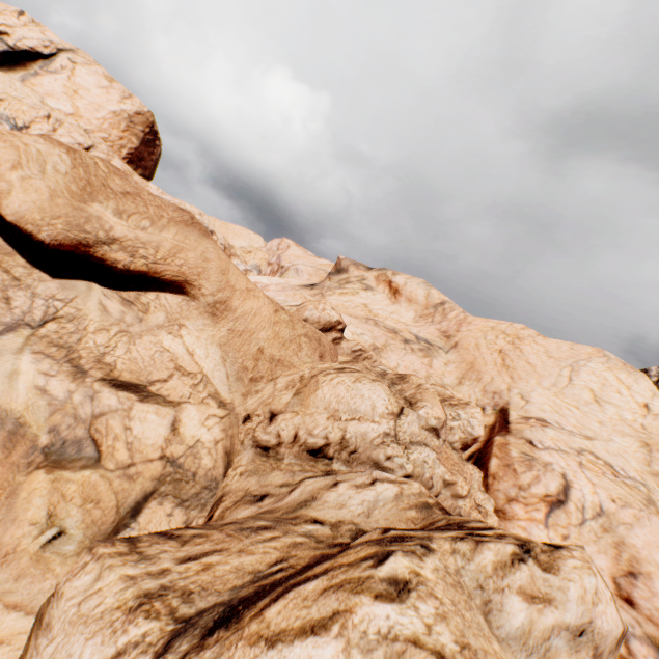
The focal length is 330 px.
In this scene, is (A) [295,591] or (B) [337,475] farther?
(B) [337,475]

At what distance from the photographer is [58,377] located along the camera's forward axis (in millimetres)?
7880

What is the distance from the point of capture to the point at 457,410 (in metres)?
13.0

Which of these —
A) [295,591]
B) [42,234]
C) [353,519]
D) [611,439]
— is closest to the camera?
[295,591]

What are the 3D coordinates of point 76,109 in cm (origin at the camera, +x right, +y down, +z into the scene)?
(-4524, -3930, 5923)

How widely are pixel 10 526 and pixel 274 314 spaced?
8.97 metres

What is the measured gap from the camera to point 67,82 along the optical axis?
197ft

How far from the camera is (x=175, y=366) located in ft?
33.6

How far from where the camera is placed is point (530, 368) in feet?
66.4

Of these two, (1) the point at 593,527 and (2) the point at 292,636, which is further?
(1) the point at 593,527

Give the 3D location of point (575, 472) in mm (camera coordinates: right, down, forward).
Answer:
(9625, 5605, 13013)

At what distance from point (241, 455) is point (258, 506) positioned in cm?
264

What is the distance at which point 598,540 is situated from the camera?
11.6 metres

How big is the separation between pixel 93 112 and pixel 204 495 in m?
77.8

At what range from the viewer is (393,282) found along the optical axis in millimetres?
33596

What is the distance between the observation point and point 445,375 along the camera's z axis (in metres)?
22.9

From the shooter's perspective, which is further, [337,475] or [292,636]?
[337,475]

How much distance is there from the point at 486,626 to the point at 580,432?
15.5 metres

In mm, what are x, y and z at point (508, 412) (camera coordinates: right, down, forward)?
(9183, 4273, 17096)

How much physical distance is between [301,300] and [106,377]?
15414mm

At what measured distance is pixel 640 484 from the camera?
13056 millimetres

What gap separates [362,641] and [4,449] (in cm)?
790

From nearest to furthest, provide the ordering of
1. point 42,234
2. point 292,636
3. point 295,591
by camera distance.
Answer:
point 292,636 → point 295,591 → point 42,234
